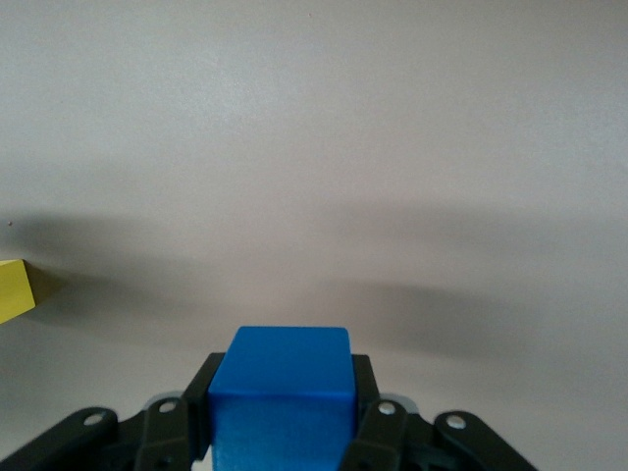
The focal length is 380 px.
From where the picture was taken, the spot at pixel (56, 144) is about 33.6 cm away.
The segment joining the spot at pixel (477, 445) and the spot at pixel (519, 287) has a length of 26.6 cm.
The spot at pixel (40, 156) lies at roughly 33.9 cm from the camera.
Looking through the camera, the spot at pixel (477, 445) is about 9.7 cm away.
